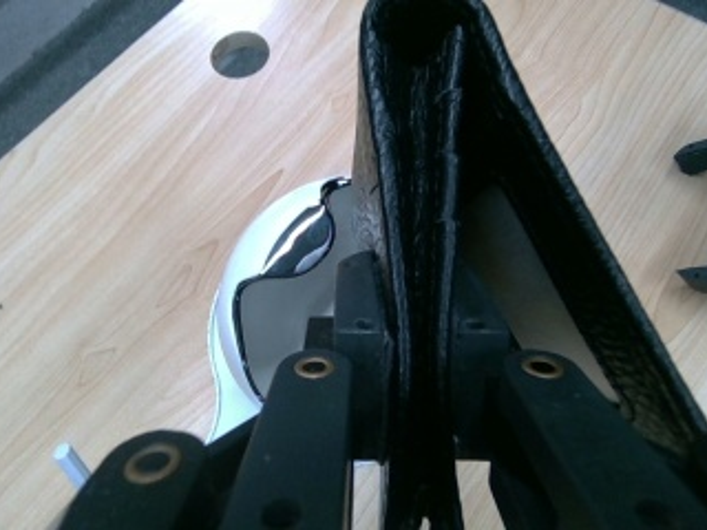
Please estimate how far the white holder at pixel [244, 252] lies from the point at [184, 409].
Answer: 0.138 meters
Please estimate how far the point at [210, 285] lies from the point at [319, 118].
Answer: 0.155 meters
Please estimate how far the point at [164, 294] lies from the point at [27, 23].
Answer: 1.368 meters
